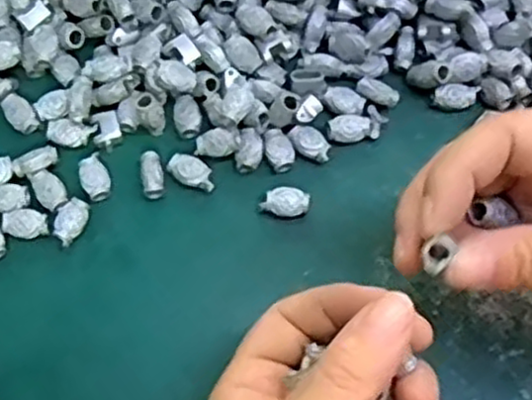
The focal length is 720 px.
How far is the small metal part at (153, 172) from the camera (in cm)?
32.0
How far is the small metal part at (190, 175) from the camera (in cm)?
32.2
